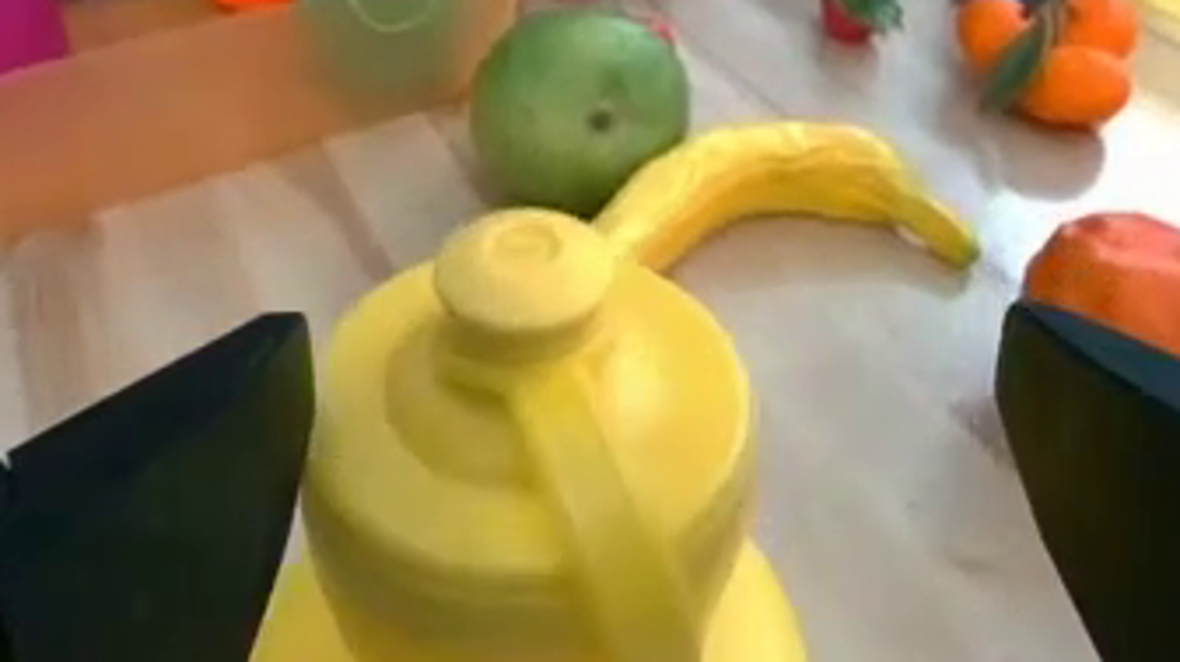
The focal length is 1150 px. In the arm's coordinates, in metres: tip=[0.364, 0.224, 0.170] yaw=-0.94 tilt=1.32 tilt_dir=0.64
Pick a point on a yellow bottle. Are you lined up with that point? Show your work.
Yellow bottle: at (530, 537)
Spot straight below the gripper: (688, 404)
Gap right in the image ≈ -0.015 m
Gap up in the image ≈ -0.012 m
Image right, in the arm's axes = (cos(yaw), sin(yaw)) = (cos(-0.94), sin(-0.94)) = (0.590, -0.808)
Image up, in the arm's axes = (-sin(yaw), cos(yaw)) = (0.808, 0.590)
Move = gap right × image right + gap up × image up = -0.015 × (0.590, -0.808) + (-0.012) × (0.808, 0.590) = (-0.019, 0.005) m
Target = tip + move = (0.364, 0.224) + (-0.019, 0.005) = (0.345, 0.229) m
Length of the move = √((-0.019)² + 0.005²) = 0.01965 m
Lined up (within 0.02 m)? 0.01965 < 0.02, so yes
